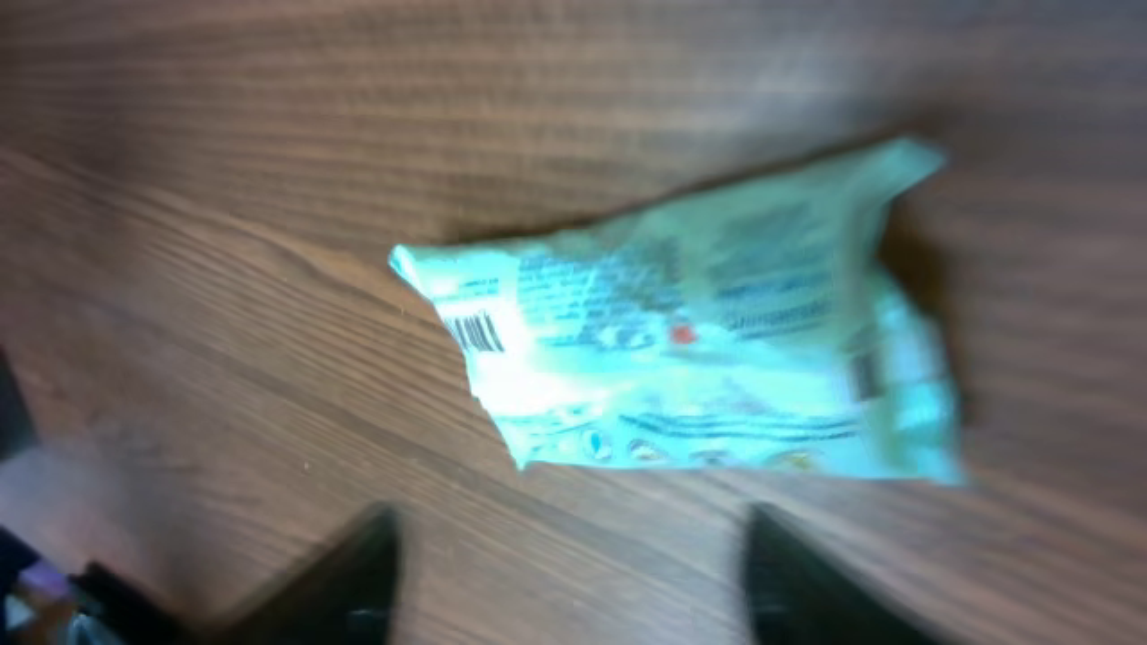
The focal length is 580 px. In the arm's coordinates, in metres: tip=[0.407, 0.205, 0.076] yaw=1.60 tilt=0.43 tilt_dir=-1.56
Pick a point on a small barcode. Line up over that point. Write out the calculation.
Small barcode: at (472, 328)
Where the gripper would land: (660, 385)
Error right in the picture ≈ -0.050 m
Error up in the picture ≈ 0.006 m
Picture right, in the arm's axes = (cos(yaw), sin(yaw)) = (cos(1.60), sin(1.60)) = (-0.029, 1.000)
Picture up, in the arm's axes = (-sin(yaw), cos(yaw)) = (-1.000, -0.029)
Move = error right * picture right + error up * picture up = -0.050 * (-0.029, 1.000) + 0.006 * (-1.000, -0.029) = (-0.005, -0.050) m
Goal = tip + move = (0.407, 0.205) + (-0.005, -0.050) = (0.402, 0.155) m
Distance to move = sqrt((-0.005)^2 + (-0.050)^2) = 0.050 m
Lined up before moving (within 0.02 m)? 0.050 >= 0.02, so no
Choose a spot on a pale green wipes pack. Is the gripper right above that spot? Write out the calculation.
Pale green wipes pack: at (694, 334)
Where the gripper would land: (660, 385)
Error right in the picture ≈ 0.008 m
Error up in the picture ≈ 0.017 m
Picture right, in the arm's axes = (cos(yaw), sin(yaw)) = (cos(1.60), sin(1.60)) = (-0.029, 1.000)
Picture up, in the arm's axes = (-sin(yaw), cos(yaw)) = (-1.000, -0.029)
Move = error right * picture right + error up * picture up = 0.008 * (-0.029, 1.000) + 0.017 * (-1.000, -0.029) = (-0.017, 0.008) m
Goal = tip + move = (0.407, 0.205) + (-0.017, 0.008) = (0.390, 0.213) m
Distance to move = sqrt((-0.017)^2 + 0.008^2) = 0.019 m
Lined up (within 0.02 m)? 0.019 < 0.02, so yes
